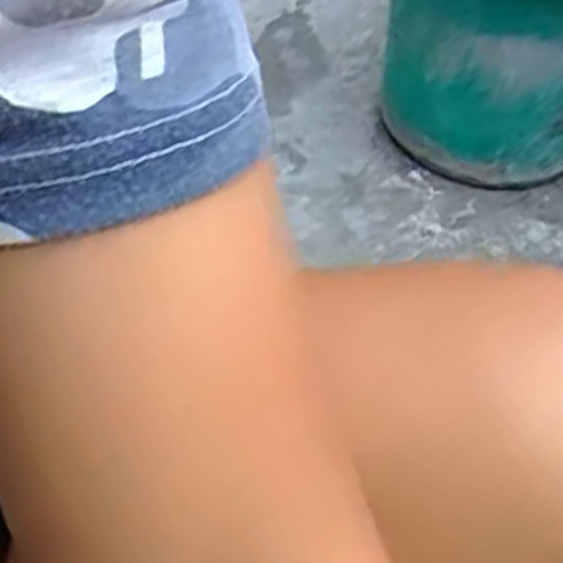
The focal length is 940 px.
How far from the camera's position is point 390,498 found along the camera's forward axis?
0.242 meters

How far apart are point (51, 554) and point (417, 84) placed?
745 millimetres

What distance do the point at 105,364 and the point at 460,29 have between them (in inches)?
27.01

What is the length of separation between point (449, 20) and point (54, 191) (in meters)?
0.694

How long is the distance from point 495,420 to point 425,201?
2.320 feet

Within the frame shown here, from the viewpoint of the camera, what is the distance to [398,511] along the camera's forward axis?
0.241 meters

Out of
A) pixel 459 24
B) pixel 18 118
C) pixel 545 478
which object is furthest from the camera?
pixel 459 24

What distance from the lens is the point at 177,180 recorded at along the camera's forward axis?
17.7cm

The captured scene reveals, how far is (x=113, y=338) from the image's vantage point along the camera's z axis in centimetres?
17.8

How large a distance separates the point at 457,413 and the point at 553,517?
0.033m

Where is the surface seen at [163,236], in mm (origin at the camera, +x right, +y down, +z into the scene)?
(-22, -9, 178)

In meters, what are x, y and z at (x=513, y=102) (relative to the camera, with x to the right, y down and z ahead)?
(0.211, -0.163, 0.851)

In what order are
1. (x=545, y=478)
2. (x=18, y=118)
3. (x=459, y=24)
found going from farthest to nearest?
(x=459, y=24) → (x=545, y=478) → (x=18, y=118)

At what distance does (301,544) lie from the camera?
0.648 feet

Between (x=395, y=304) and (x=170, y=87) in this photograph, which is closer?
(x=170, y=87)

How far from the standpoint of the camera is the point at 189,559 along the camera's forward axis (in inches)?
7.48

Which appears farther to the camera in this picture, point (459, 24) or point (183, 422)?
point (459, 24)

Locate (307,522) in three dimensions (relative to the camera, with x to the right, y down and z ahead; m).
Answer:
(0.005, 0.051, 0.199)

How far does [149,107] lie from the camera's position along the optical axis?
0.174 m

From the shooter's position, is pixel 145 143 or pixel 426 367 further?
pixel 426 367

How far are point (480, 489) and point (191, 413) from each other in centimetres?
8.9

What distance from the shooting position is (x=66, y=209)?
17.2cm

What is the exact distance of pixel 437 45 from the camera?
2.715 feet
